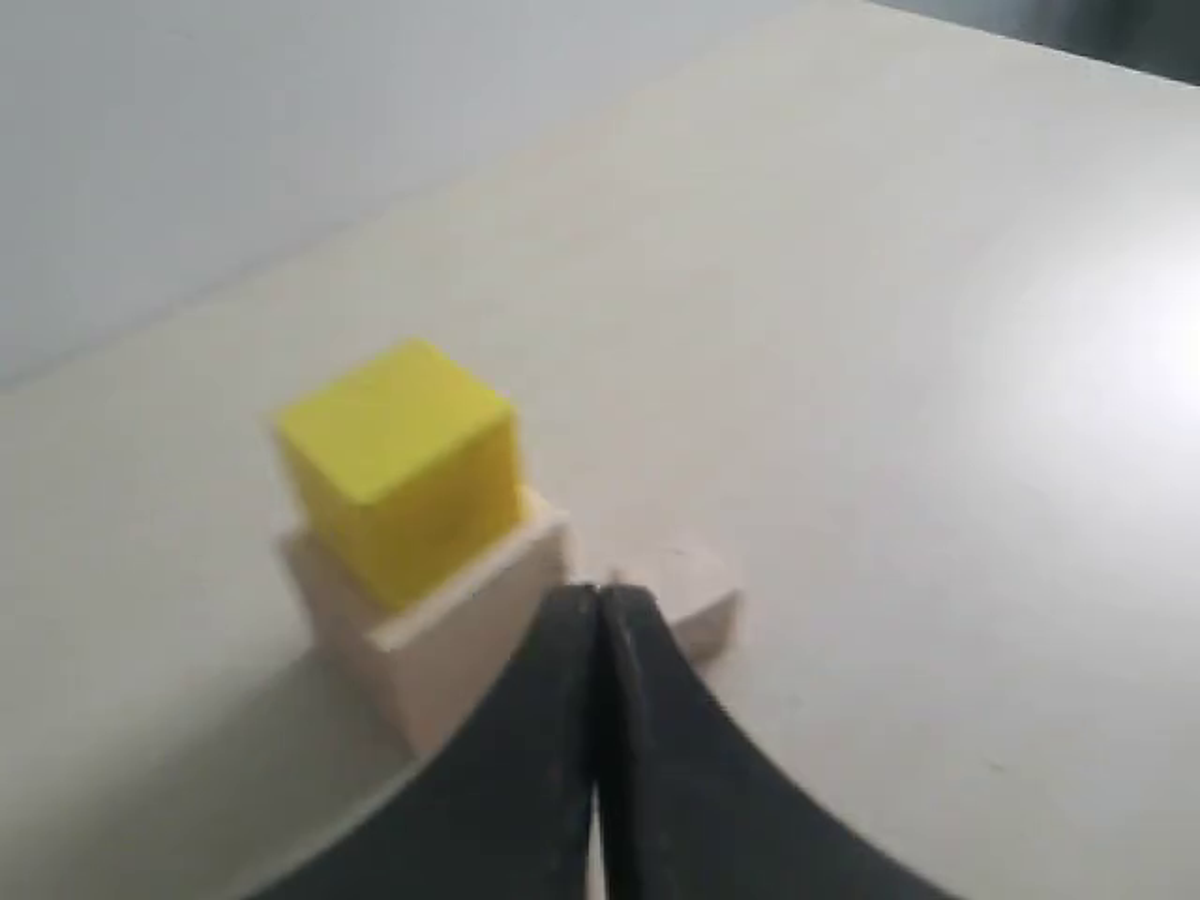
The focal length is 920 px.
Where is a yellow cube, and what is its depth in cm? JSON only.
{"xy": [402, 460], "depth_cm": 29.0}
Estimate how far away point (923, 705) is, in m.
0.379
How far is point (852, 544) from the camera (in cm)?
44.3
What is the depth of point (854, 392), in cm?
52.2
